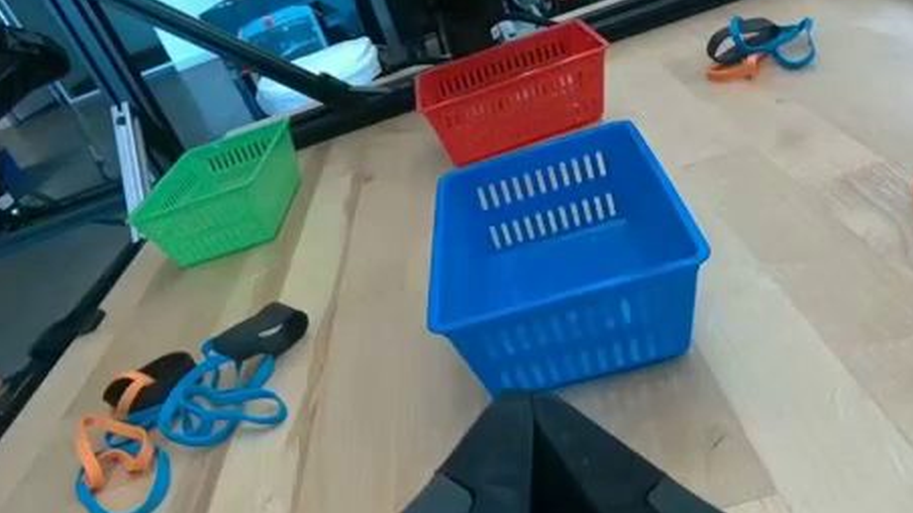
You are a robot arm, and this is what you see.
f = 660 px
- In this photo, is the blue basket at pixel [570, 245] on the right or the left side of the gripper?
= right
- Down or up in the picture: which way must the red basket at pixel [512, 95] go to end up at the blue basket at pixel [570, 245]?
= down
- Can you tell me whether moving the gripper 53 cm forward would bring its fingertips beyond the red basket at pixel [512, 95]?
= Yes
- Does forward motion of 20 cm put the gripper's fingertips on the near side of the point level with the blue basket at pixel [570, 245]?
= Yes
